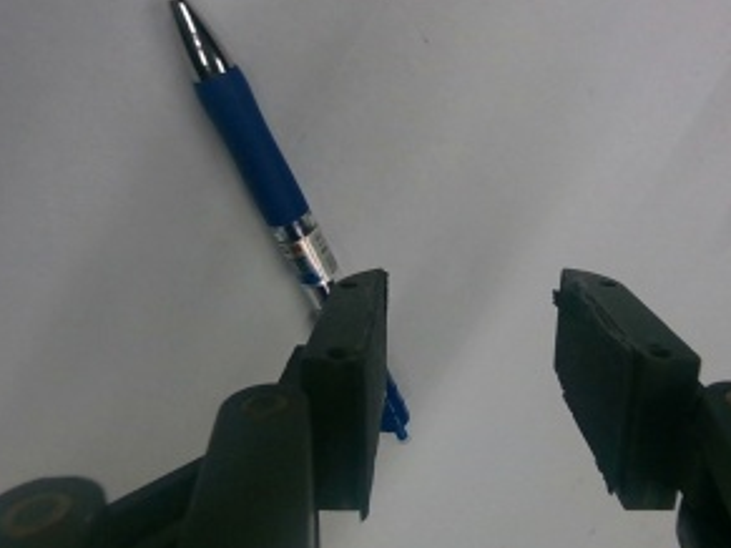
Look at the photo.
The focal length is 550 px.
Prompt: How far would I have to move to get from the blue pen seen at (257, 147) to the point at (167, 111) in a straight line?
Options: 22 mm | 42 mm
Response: 22 mm

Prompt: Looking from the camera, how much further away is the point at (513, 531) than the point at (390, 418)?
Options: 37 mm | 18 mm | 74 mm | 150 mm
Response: 74 mm

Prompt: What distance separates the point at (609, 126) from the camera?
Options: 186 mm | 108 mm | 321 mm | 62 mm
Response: 186 mm

